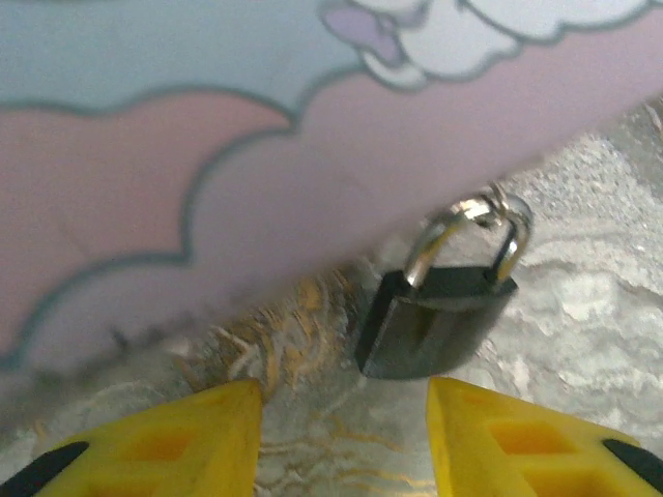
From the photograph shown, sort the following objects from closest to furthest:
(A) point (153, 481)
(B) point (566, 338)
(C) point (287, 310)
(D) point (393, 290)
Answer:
(A) point (153, 481)
(D) point (393, 290)
(C) point (287, 310)
(B) point (566, 338)

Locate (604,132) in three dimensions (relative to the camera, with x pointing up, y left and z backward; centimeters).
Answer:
(4.3, -9.8, -14.8)

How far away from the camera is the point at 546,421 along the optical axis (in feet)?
0.227

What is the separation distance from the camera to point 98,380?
0.089 m

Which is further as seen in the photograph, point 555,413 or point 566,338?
point 566,338

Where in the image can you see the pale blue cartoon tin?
(208, 155)

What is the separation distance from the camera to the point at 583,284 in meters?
0.131

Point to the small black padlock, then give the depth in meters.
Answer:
[435,324], 0.087 meters

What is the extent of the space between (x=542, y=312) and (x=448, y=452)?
0.217ft

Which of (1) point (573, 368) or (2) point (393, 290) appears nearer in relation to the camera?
(2) point (393, 290)

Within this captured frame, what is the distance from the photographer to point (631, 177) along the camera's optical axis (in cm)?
14.7

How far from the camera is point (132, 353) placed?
92 millimetres

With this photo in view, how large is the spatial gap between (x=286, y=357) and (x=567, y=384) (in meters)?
0.086

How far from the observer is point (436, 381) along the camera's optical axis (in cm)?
8.7

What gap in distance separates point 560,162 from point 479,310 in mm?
82

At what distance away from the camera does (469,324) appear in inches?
3.56

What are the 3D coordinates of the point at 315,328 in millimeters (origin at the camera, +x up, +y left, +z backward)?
(-20, 5, -105)

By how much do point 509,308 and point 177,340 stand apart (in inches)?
3.67

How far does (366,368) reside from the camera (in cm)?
9.8
